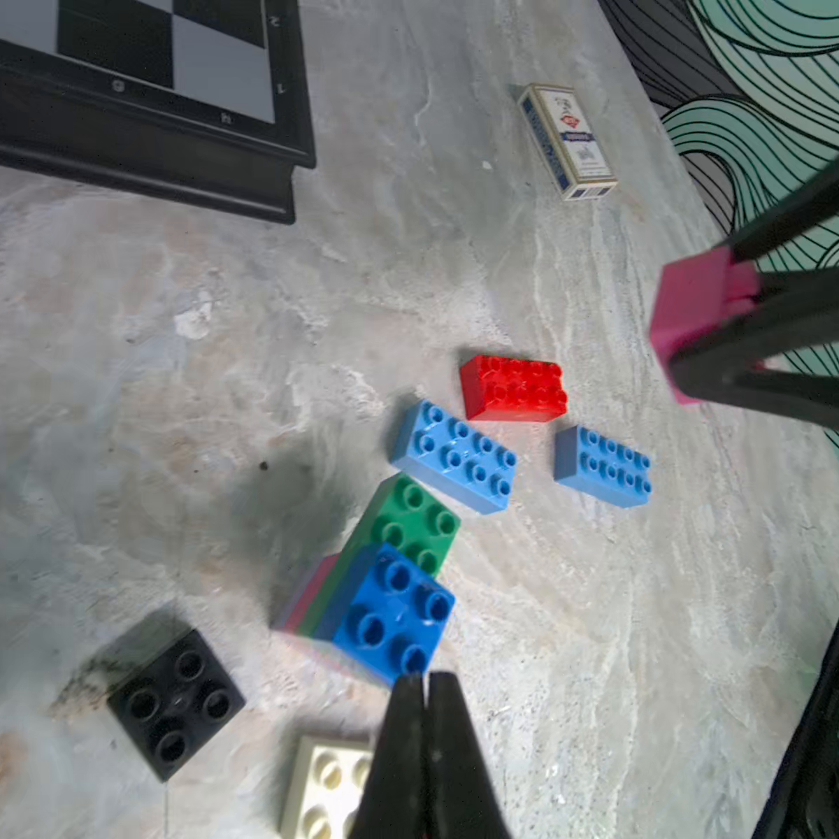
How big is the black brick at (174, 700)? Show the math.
True size ~ 3.2 cm
Edge pixels: (147, 664), (207, 742)
Apparent size = sqrt((207 - 147)**2 + (742 - 664)**2) = 98 px
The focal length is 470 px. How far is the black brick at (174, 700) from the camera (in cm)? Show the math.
Depth = focal length * true size / apparent size = 470 * 3.2 / 98 = 15.3 cm
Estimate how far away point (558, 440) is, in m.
0.302
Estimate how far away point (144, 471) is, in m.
0.189
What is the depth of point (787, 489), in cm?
44.2
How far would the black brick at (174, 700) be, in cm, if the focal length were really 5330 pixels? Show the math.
Depth = focal length * true size / apparent size = 5330 * 3.2 / 98 = 174.0 cm
